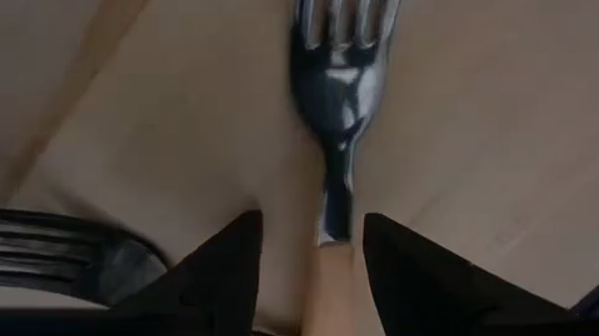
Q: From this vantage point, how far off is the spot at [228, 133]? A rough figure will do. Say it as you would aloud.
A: Four inches
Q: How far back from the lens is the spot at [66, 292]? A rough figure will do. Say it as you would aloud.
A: Four inches
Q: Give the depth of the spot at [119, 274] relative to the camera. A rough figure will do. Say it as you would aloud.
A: Four inches
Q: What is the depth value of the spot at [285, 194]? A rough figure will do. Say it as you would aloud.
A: Four inches
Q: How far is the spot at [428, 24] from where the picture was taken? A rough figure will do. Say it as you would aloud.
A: Four inches
